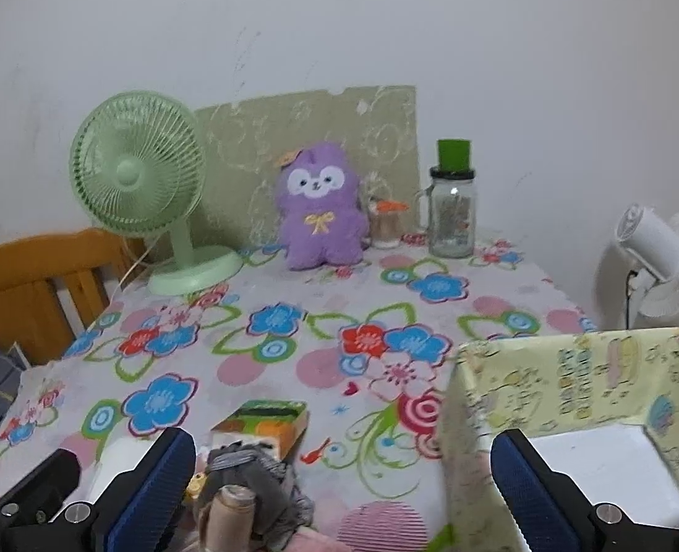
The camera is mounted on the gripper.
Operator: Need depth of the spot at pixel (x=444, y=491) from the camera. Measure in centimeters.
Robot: 22.5 centimeters
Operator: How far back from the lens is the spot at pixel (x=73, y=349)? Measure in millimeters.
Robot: 446 millimeters
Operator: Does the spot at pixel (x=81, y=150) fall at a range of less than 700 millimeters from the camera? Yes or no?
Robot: yes
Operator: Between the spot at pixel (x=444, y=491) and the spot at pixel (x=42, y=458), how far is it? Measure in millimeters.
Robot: 376 millimeters
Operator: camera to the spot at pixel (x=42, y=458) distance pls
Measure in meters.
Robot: 0.262 meters
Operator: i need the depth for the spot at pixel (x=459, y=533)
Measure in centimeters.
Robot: 17.0 centimeters
